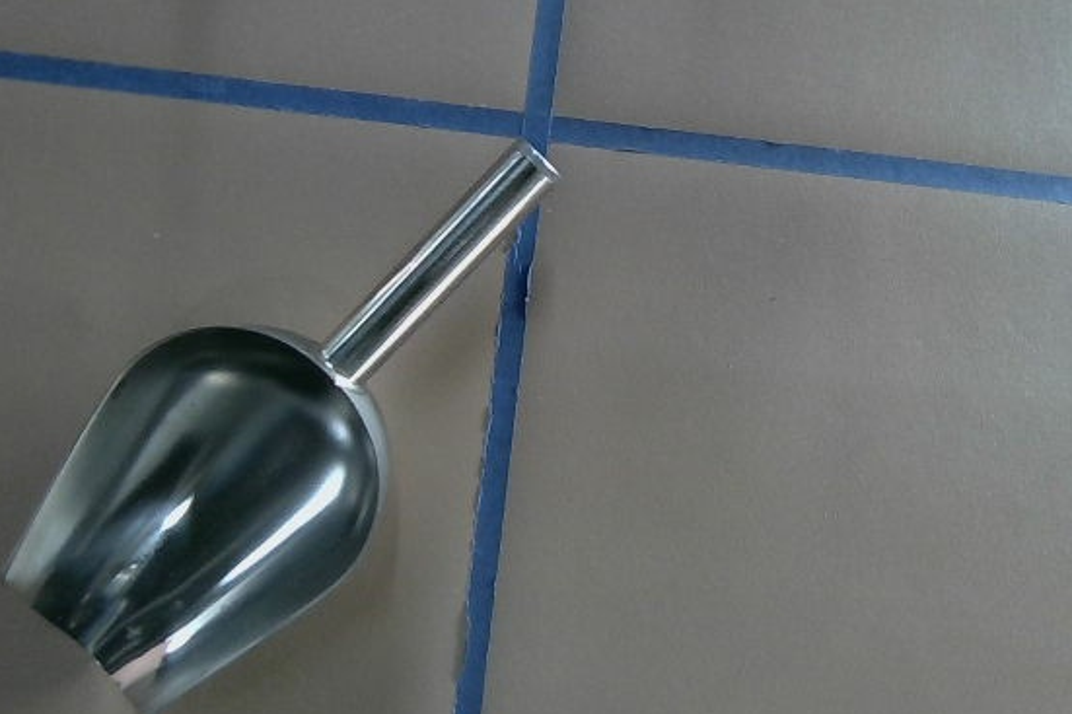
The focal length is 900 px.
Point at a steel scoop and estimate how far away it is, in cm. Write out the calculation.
Location: (216, 493)
Opposite edges: (76, 640), (536, 152)
Size in the image = √((536 − 76)² + (640 − 152)²) = 671 px
Real size ≈ 23.2 cm
Depth = focal length × real size / size in the image = 900 × 23.2 / 671 = 31.1 cm
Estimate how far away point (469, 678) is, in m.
0.334
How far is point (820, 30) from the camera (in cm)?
34.2
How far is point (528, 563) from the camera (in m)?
0.336
